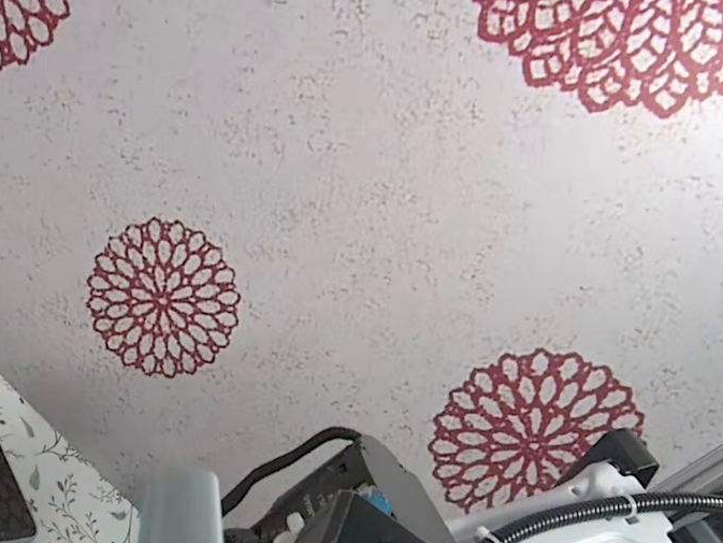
In this image, the point at (x=489, y=500) is behind the point at (x=255, y=172) by roughly twelve centimetres.
In this image, the point at (x=505, y=408) is behind the point at (x=43, y=431) by roughly thirteen centimetres.
The point at (x=70, y=206) lies at roughly seventy-two centimetres from the camera.
distance from the point at (x=70, y=206) to the point at (x=489, y=500) is roughly fifty-five centimetres
In camera coordinates, the point at (x=127, y=251) has a depth of seventy-four centimetres.
Along the camera's viewing axis, the point at (x=394, y=30) is seventy-one centimetres out.
